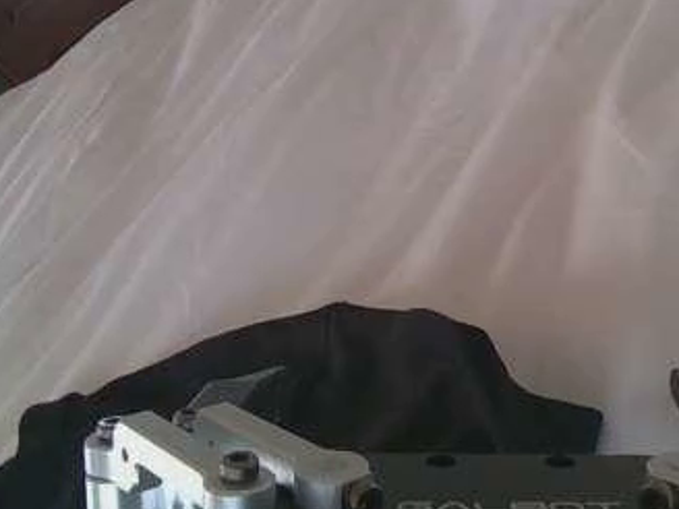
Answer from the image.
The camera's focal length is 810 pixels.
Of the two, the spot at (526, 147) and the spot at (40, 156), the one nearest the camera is the spot at (526, 147).
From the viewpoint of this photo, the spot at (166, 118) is 71.1 cm away.
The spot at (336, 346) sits 31.5 cm from the camera.
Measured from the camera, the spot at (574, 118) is 33.0 cm away.
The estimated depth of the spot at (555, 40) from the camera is 38.1 cm.
